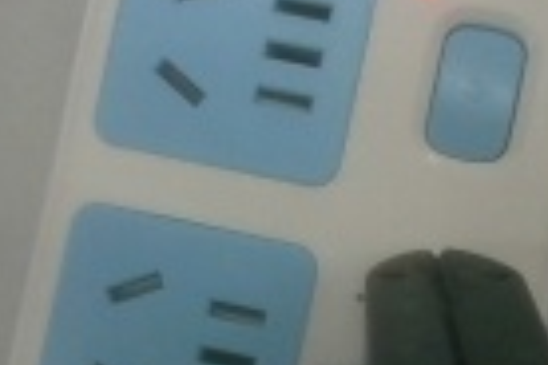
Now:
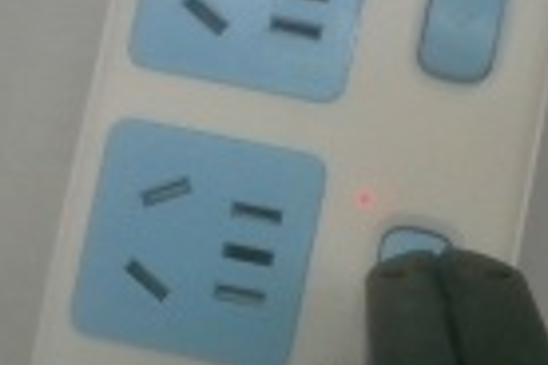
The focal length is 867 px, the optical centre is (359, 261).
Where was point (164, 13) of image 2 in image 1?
out of view
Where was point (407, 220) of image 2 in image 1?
[473, 16]
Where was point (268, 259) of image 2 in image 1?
[315, 60]
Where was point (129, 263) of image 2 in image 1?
[160, 64]
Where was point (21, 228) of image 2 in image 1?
[43, 60]
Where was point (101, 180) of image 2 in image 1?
out of view
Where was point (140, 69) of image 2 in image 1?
out of view
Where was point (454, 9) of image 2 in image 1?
out of view
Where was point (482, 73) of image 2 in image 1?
out of view
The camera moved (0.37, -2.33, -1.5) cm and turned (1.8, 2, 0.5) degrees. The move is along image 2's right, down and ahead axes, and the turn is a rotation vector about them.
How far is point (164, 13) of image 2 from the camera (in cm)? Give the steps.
Match in image 1: out of view, so can't triangulate
Depth ~ 13.4 cm
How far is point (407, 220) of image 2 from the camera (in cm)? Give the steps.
Match in image 1: (473, 16)
Lens distortion: small
With the camera's turn undone = (473, 16) rotated by (-1.8, -2, -0.5) degrees = (440, 45)
Parallax in y = 45 - 220 = -175 px
Pixels from centre = 45 - 261 = -216 px
Depth = (focal length * move down - pixels from centre * move ahead) / parallax = (867 * (-2.33) - (-216) * (-1.5)) / (-175) = (-2020.11 - 324) / (-175) = -2344.11 / (-175) = 13.4 cm
